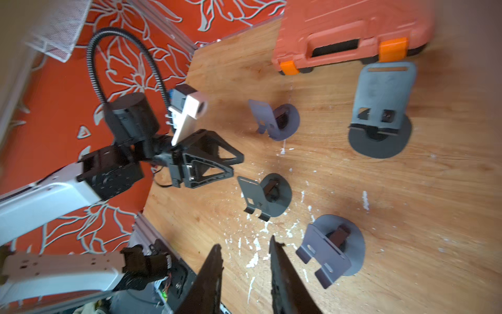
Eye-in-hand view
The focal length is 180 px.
(1) aim check on the grey sheet-metal phone stand at pixel column 262, row 196, tolerance 5 cm
Solution: no
(2) How far ahead along the tool axis is the grey sheet-metal phone stand at pixel column 262, row 196 from the TCP? (Unit: centimeters)
Solution: 18.4
